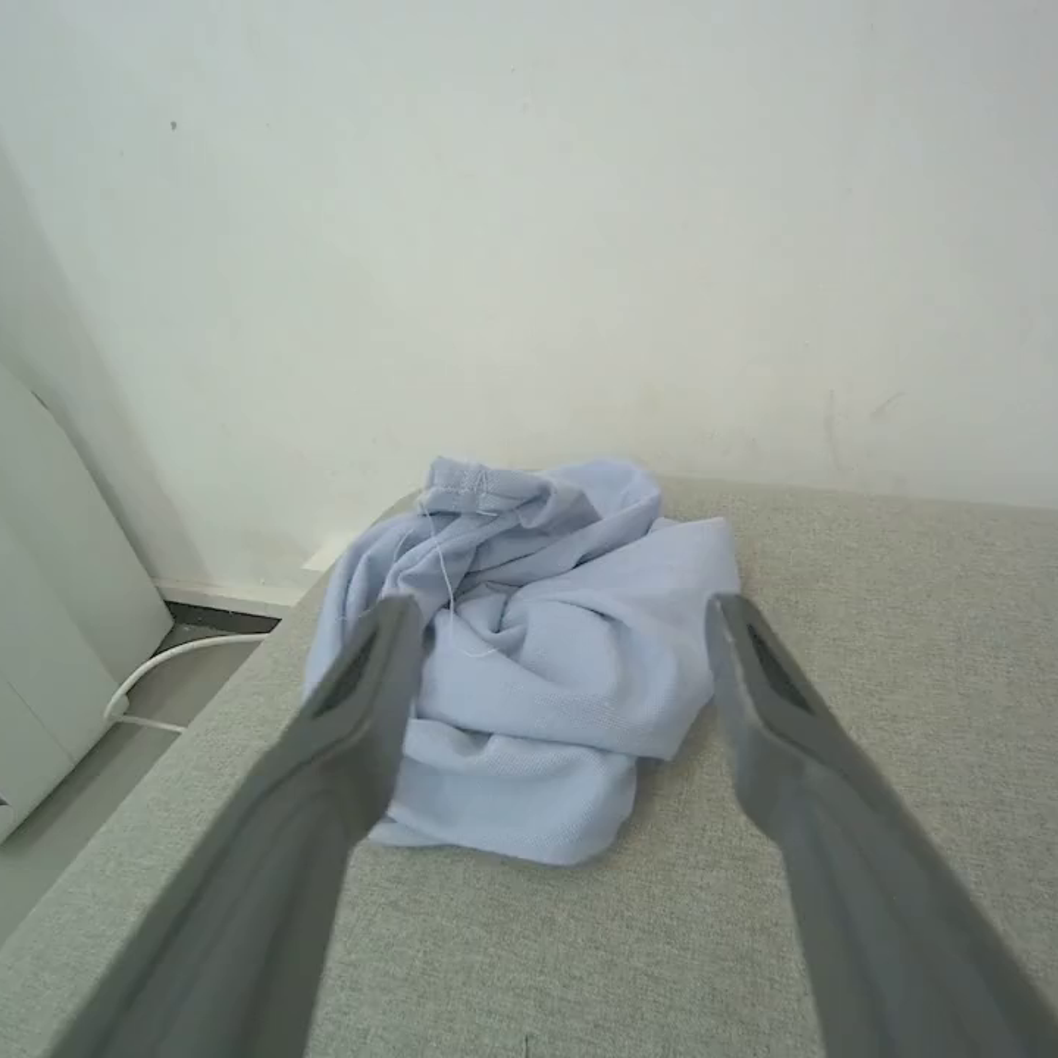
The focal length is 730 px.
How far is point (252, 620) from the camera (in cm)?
99.6
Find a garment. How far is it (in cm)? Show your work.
Pixel: (534, 663)
Edges: (495, 852), (540, 471)
Span in the image = √((540 - 495)² + (852 - 471)²) = 384 px
Physical span ≈ 13.5 cm
Distance from the camera = focal length × physical span / span in the image = 730 × 13.5 / 384 = 25.7 cm
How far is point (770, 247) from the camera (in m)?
0.511
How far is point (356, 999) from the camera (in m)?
0.222
